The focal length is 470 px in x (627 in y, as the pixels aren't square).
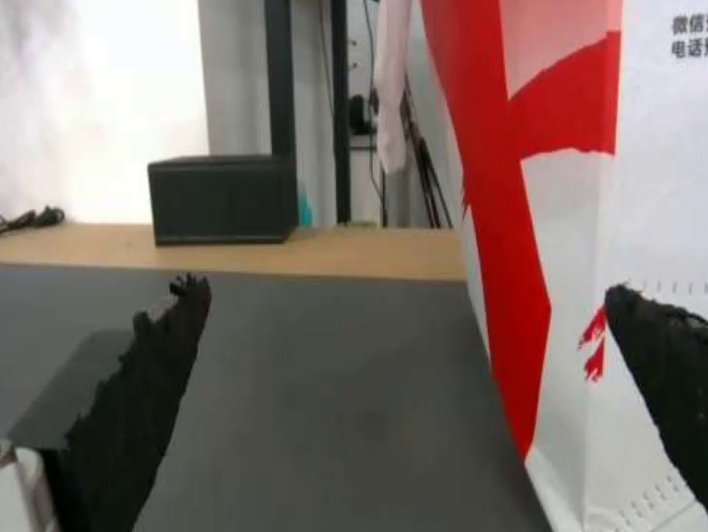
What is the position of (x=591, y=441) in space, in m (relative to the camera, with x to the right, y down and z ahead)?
(0.097, 0.054, 0.190)

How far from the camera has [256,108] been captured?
104.1cm

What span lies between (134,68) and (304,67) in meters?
0.533

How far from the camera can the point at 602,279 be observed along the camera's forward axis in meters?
0.176

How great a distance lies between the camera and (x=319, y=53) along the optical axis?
4.648 ft

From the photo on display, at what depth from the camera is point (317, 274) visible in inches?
24.16

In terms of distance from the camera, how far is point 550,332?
199 millimetres

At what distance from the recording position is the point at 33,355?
444 millimetres

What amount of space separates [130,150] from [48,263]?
269 millimetres

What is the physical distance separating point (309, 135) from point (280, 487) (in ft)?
3.743

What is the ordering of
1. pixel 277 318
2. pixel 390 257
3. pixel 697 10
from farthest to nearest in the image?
pixel 390 257
pixel 277 318
pixel 697 10

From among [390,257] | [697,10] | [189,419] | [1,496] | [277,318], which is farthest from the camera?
[390,257]

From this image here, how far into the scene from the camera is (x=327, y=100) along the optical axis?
1.502 metres

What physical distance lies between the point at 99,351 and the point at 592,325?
0.548ft

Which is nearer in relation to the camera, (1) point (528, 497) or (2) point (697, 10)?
(2) point (697, 10)

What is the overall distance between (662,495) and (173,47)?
0.880 m

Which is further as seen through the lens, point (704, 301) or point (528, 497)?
point (528, 497)

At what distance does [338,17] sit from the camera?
1398 millimetres

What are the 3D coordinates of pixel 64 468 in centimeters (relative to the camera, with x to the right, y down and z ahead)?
(-4.6, 2.4, 7.5)

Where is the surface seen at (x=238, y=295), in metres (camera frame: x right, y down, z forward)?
(-0.136, 0.026, 0.559)

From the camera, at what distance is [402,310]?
1.659ft

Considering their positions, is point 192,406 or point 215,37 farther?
point 215,37

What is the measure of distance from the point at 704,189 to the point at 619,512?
0.338 ft
